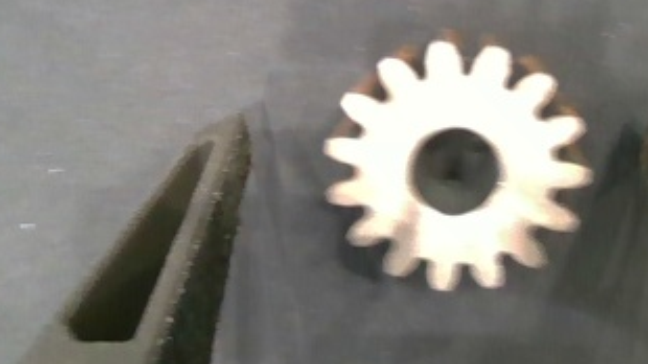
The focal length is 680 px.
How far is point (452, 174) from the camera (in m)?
0.12
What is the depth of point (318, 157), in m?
0.14
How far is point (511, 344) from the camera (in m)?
0.14
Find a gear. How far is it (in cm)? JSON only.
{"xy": [450, 103], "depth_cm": 11.0}
